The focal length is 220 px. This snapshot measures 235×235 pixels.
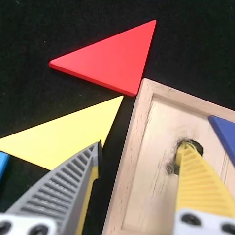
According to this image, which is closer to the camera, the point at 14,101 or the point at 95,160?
the point at 95,160

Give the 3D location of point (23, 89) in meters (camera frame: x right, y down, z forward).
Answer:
(-0.065, -0.019, 0.154)

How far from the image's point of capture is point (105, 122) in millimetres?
157

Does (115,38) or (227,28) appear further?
(227,28)

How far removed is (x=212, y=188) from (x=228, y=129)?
0.329ft

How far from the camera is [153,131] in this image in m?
0.170

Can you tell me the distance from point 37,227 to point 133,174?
0.095 m

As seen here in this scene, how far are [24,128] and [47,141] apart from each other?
0.065ft

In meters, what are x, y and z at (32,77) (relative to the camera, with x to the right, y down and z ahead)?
(-0.060, -0.028, 0.157)

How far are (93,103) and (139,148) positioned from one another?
0.047 m

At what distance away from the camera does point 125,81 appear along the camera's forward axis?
6.53 inches

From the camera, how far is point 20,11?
0.533ft

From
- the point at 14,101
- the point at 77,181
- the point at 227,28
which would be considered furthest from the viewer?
the point at 227,28

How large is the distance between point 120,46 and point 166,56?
0.137 ft

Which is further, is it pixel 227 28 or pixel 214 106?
pixel 227 28

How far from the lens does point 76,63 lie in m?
0.159

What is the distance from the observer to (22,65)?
15.7cm

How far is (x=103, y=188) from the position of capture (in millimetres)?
157

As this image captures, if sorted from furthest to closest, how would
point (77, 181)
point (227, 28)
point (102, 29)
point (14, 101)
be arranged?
point (227, 28) → point (102, 29) → point (14, 101) → point (77, 181)

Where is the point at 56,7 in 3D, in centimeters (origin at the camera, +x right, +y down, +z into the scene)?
(-4.7, -8.4, 16.9)

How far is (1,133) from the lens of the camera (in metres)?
0.147

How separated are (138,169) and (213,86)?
0.096 metres

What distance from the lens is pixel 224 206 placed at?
0.083 metres
